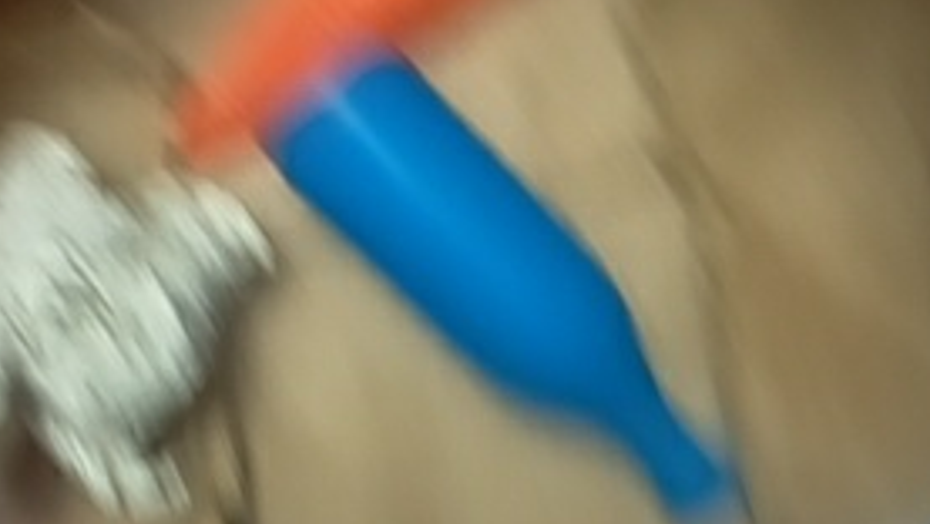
Is a finger opening of 3 inches wide enough for the blue bottle? True or false?
true

Toward the blue bottle in the image: is the brown paper bag at pixel (874, 55) moved up or down?
down

The blue bottle doesn't move. Which way, right or left, does the brown paper bag at pixel (874, 55) need to travel in the image to reach it?
left

